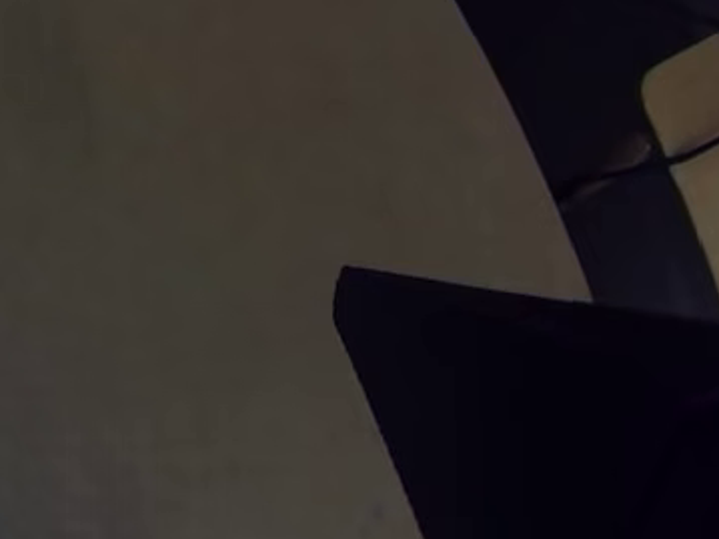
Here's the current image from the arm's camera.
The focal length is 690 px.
Quick check: how far is the spot at (373, 299) from the spot at (317, 69)? Give it in cm.
Answer: Around 26.0 cm
Report the depth value at the spot at (373, 299). Give it in cm.
Answer: Around 10.8 cm
Depth of the spot at (317, 69) from the viewer? Give it in cm.
Answer: Around 34.4 cm
Can you tell how far the spot at (483, 93) is from the camera? Give it in cm.
Answer: Around 36.5 cm
Quick sanity check: the spot at (533, 115) more than 70 cm out from the camera?
Answer: Yes
Estimate the distance from the camera to the spot at (225, 117). Give it in cm.
Answer: Around 32.8 cm
